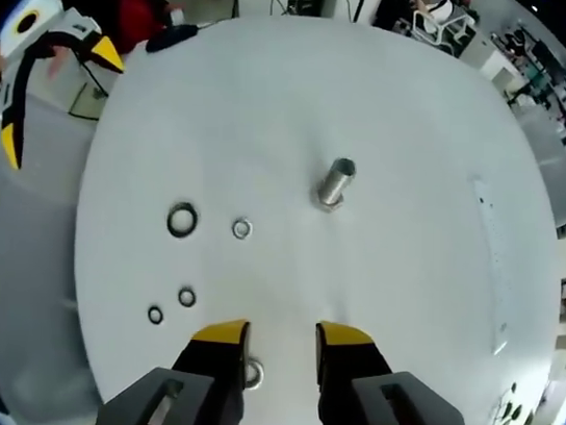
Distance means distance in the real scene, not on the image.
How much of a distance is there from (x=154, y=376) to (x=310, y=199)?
196 millimetres

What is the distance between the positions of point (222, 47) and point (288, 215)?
1.056ft

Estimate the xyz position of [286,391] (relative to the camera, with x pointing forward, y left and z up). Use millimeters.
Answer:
(160, -6, -169)

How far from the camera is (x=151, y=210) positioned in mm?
203

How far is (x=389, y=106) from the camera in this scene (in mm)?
276

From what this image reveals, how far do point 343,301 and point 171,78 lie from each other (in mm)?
380

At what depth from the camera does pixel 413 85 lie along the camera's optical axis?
30.8 centimetres

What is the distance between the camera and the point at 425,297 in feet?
0.65

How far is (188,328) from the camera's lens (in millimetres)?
172

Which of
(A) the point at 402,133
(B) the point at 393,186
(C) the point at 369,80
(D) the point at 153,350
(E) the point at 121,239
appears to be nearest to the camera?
(D) the point at 153,350

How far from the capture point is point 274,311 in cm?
18.4

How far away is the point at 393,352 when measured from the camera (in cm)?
17.6

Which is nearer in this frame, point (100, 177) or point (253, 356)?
point (253, 356)

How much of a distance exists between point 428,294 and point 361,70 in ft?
1.14

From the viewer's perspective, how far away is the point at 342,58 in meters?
0.30

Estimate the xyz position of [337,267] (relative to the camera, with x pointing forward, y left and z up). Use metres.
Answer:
(0.201, -0.052, -0.051)

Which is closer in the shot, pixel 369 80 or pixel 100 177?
pixel 100 177

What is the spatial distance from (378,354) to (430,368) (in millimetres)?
214

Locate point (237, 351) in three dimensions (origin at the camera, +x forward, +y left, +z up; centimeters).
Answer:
(7.2, 1.7, -5.3)

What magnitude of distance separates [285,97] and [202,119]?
109mm

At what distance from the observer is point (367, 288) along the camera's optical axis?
0.20 meters

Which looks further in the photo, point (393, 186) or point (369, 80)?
point (369, 80)

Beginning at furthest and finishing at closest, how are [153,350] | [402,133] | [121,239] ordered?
[402,133] → [121,239] → [153,350]
